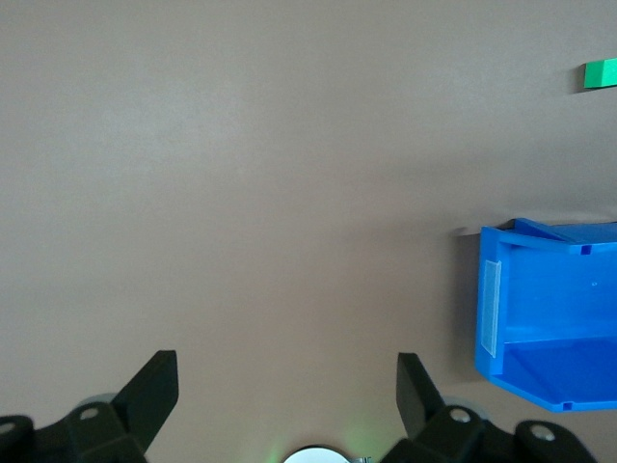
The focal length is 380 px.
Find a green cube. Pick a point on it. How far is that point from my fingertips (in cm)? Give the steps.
Where the fingertips would meet: at (288, 377), depth ~ 16.4 cm
Green cube: at (599, 74), depth ~ 55.0 cm
Ahead = object depth - fingertip depth = 55.0 - 16.4 = 38.6 cm
Right of the fingertips ~ 43.7 cm
Down from the fingertips ~ -30.1 cm
Distance = sqrt(ahead**2 + right**2 + down**2) = sqrt(38.6**2 + 43.7**2 + (-30.1)**2) = 65.6 cm
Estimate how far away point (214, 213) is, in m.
0.60
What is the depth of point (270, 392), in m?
0.67
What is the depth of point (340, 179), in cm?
59.2
